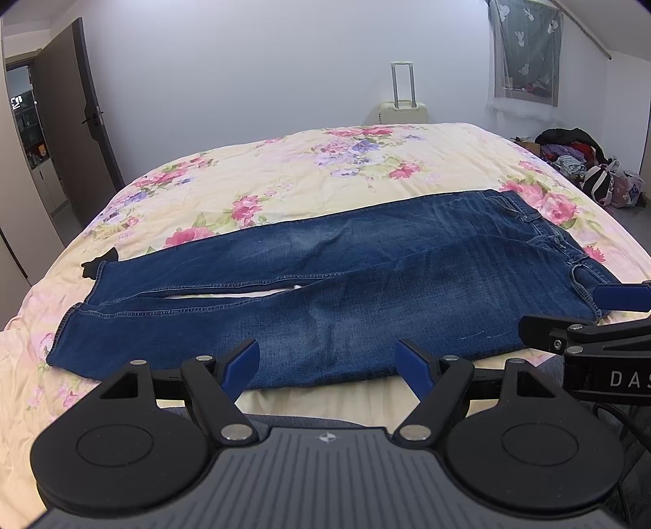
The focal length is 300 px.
1. The surface at (481, 117) from the surface at (455, 35), distance? (Unit: cm) Spell it out.
Seventy-seven centimetres
2. Is the surface at (285, 401) set back farther from the camera than the surface at (455, 35)?
No
3. At what distance from the camera does the surface at (405, 234) appear? (Unit: cm) Spell it out.
Fifty-seven centimetres
